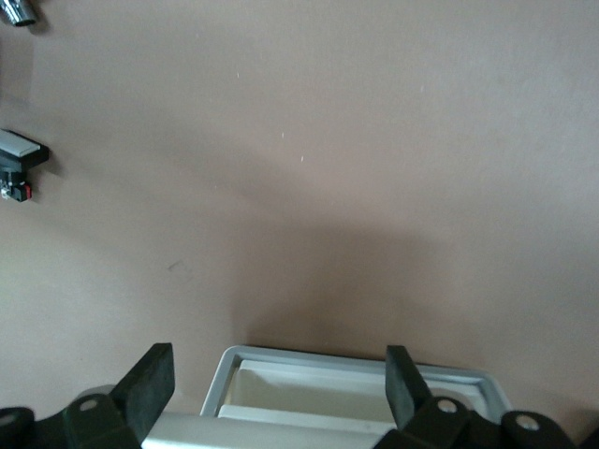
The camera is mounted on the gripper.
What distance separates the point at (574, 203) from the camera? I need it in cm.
29.9 centimeters.

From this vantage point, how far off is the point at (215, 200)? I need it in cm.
33.9 centimeters.

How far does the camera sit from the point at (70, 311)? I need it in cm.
41.7 centimeters.

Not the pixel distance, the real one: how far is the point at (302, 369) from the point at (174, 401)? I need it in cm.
19.4 centimeters.

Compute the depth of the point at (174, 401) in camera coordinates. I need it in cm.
45.5 centimeters.

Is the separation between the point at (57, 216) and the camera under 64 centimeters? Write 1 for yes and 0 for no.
1

